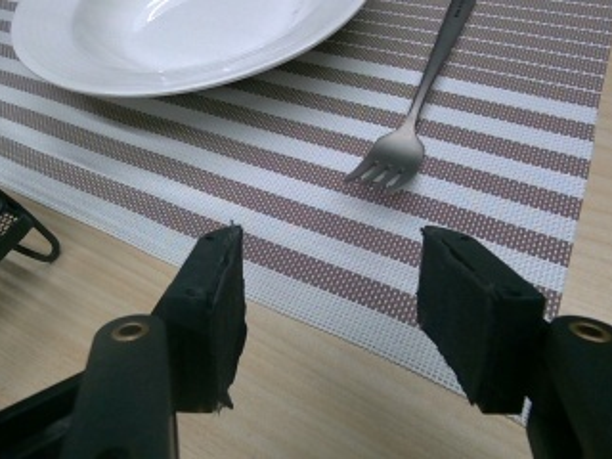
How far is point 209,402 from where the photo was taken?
0.240ft

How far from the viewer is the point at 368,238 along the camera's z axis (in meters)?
0.169

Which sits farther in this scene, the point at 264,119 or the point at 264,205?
the point at 264,119

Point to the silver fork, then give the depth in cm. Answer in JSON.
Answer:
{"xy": [412, 119], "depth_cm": 19.8}

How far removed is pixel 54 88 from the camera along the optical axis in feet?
0.814

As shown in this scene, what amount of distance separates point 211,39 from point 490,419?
0.783 ft

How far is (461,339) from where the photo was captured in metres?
0.080

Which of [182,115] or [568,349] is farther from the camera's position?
[182,115]

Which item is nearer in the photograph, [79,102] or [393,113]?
[393,113]

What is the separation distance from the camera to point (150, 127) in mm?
219

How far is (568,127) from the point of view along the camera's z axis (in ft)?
0.626

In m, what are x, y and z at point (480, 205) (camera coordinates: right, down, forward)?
(0.072, -0.010, 0.172)

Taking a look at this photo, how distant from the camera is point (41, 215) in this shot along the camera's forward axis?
193 millimetres

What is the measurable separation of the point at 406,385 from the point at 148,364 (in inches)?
3.96

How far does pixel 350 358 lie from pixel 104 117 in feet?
0.611

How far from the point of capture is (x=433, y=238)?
92 millimetres

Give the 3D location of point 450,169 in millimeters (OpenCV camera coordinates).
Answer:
(63, -27, 184)

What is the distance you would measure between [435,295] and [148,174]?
6.16 inches
